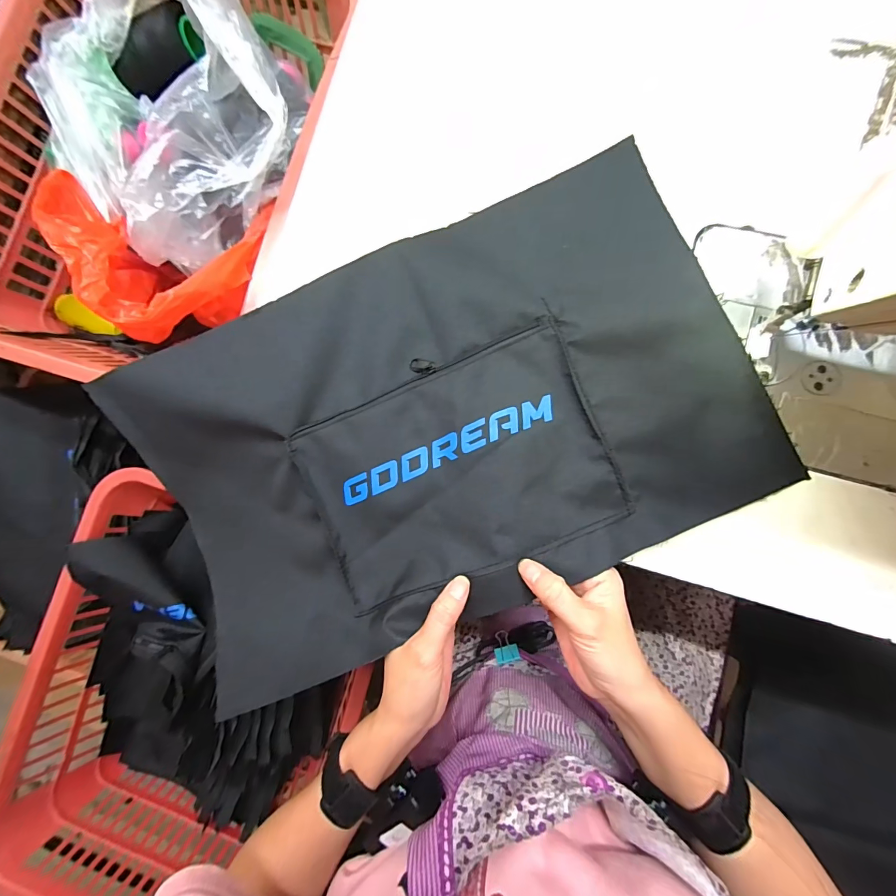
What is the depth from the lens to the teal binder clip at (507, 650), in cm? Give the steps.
Opposite edges: (506, 631), (506, 664)
Physical size across the view ≈ 3.6 cm
Size in pixels = 664 − 631 = 33 px
Focal length ≈ 380 px
Depth = focal length × physical size / size in pixels = 380 × 3.6 / 33 = 41.5 cm
